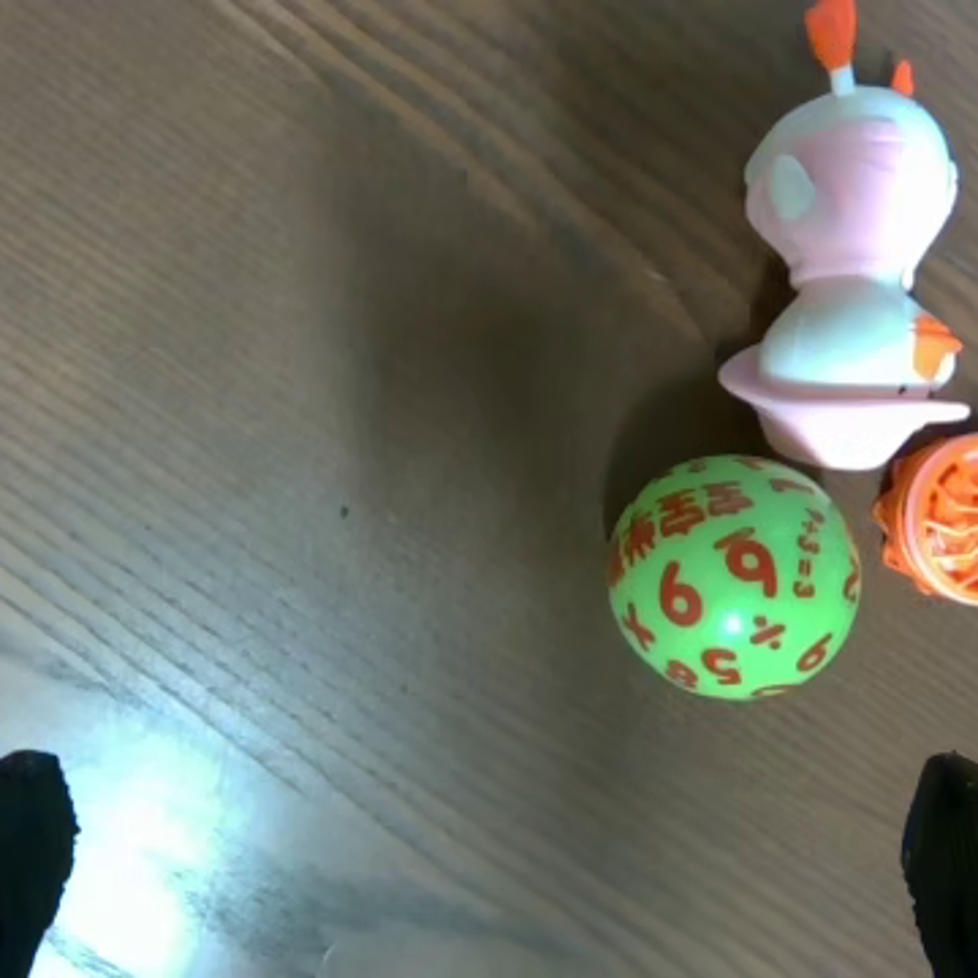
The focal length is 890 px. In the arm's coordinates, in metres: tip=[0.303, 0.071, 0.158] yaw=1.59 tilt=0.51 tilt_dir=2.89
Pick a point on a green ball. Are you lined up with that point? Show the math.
Green ball: at (734, 555)
Going straight down, the gripper lands at: (385, 618)
Offset right in the image: about 0.080 m
Offset up in the image: about 0.022 m
Image right, in the arm's axes = (cos(yaw), sin(yaw)) = (cos(1.59), sin(1.59)) = (-0.019, 1.000)
Image up, in the arm's axes = (-sin(yaw), cos(yaw)) = (-1.000, -0.019)
Move = offset right * image right + offset up * image up = 0.080 * (-0.019, 1.000) + 0.022 * (-1.000, -0.019) = (-0.024, 0.080) m
Goal = tip + move = (0.303, 0.071) + (-0.024, 0.080) = (0.279, 0.151) m
Distance to move = sqrt((-0.024)^2 + 0.080^2) = 0.084 m
Lined up (within 0.02 m)? 0.084 >= 0.02, so no
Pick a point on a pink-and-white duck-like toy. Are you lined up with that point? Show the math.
Pink-and-white duck-like toy: at (851, 172)
Going straight down, the gripper lands at: (385, 618)
Offset right in the image: about 0.120 m
Offset up in the image: about 0.124 m
Image right, in the arm's axes = (cos(yaw), sin(yaw)) = (cos(1.59), sin(1.59)) = (-0.019, 1.000)
Image up, in the arm's axes = (-sin(yaw), cos(yaw)) = (-1.000, -0.019)
Move = offset right * image right + offset up * image up = 0.120 * (-0.019, 1.000) + 0.124 * (-1.000, -0.019) = (-0.126, 0.118) m
Goal = tip + move = (0.303, 0.071) + (-0.126, 0.118) = (0.177, 0.189) m
Distance to move = sqrt((-0.126)^2 + 0.118^2) = 0.173 m
Lined up (within 0.02 m)? 0.173 >= 0.02, so no
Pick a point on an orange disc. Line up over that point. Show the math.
Orange disc: at (971, 512)
Going straight down, the gripper lands at: (385, 618)
Offset right in the image: about 0.172 m
Offset up in the image: about 0.034 m
Image right, in the arm's axes = (cos(yaw), sin(yaw)) = (cos(1.59), sin(1.59)) = (-0.019, 1.000)
Image up, in the arm's axes = (-sin(yaw), cos(yaw)) = (-1.000, -0.019)
Move = offset right * image right + offset up * image up = 0.172 * (-0.019, 1.000) + 0.034 * (-1.000, -0.019) = (-0.037, 0.171) m
Goal = tip + move = (0.303, 0.071) + (-0.037, 0.171) = (0.266, 0.242) m
Distance to move = sqrt((-0.037)^2 + 0.171^2) = 0.175 m
Lined up before moving (within 0.02 m)? 0.175 >= 0.02, so no
